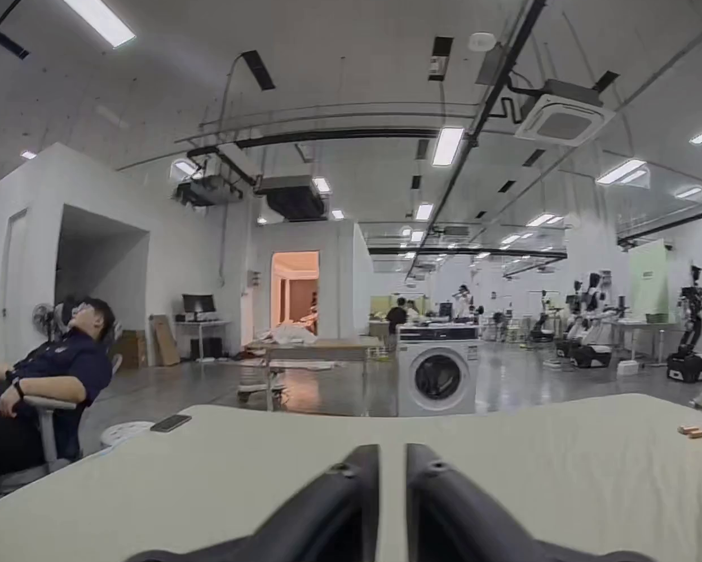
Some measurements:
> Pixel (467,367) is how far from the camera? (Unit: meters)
That's 2.188 meters.
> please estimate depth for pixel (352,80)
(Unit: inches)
Around 216.5 inches.
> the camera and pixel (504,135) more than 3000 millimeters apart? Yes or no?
Yes.
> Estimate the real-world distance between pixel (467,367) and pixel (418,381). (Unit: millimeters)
Just about 378 millimeters.
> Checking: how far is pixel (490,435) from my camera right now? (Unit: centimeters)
Maybe 84.8 centimeters.
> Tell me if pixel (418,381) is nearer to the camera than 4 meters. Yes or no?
Yes.
